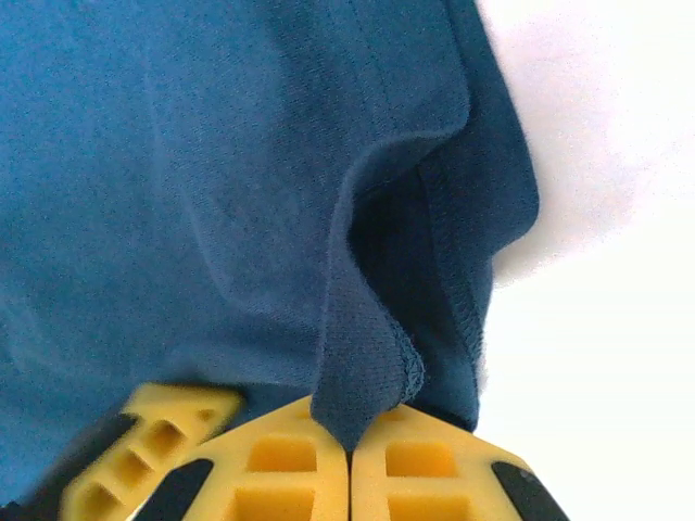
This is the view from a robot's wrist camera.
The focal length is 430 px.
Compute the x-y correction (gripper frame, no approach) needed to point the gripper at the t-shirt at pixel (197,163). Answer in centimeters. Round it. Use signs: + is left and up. (4, 4)
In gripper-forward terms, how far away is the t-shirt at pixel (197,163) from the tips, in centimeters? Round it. 5
